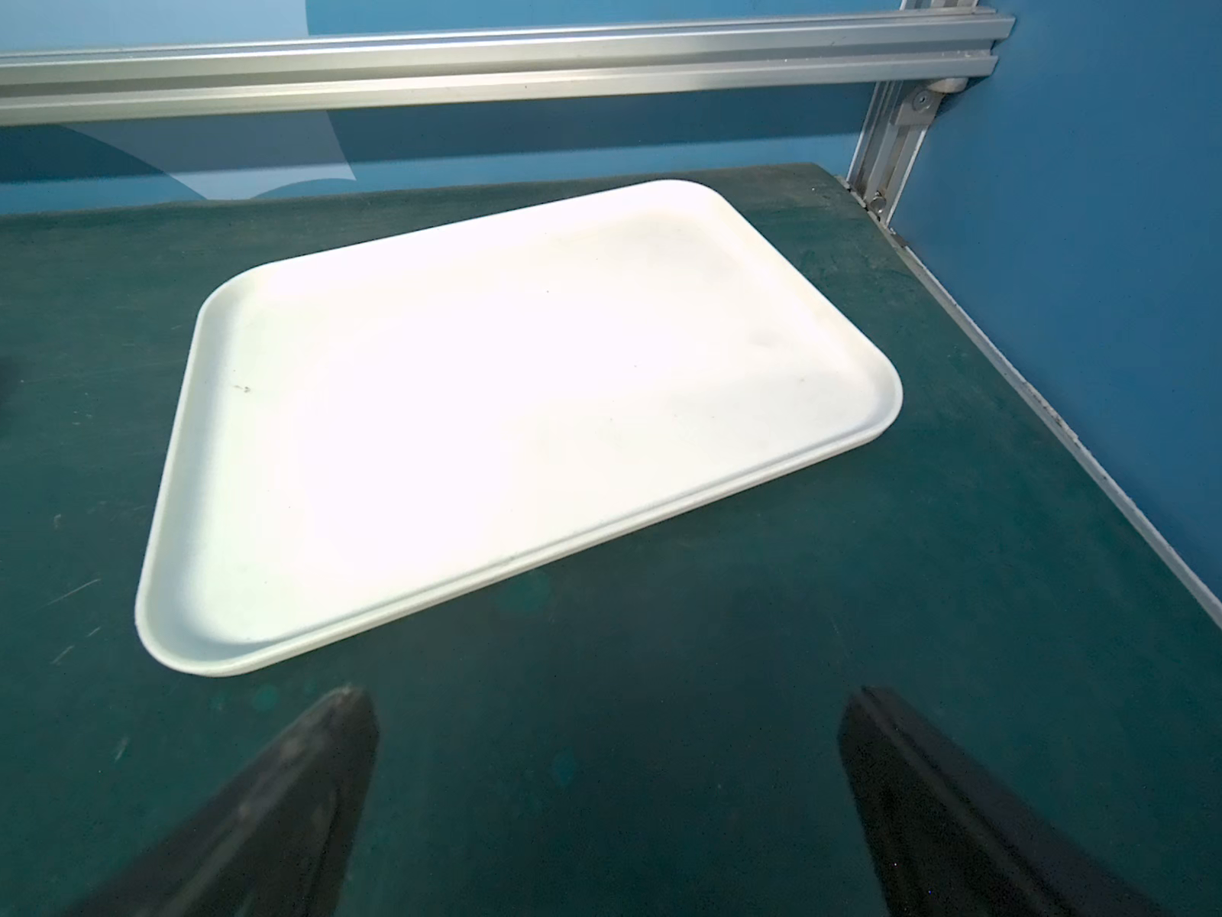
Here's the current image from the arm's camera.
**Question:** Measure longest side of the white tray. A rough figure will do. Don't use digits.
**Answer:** thirteen inches

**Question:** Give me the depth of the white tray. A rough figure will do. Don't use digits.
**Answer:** ten inches

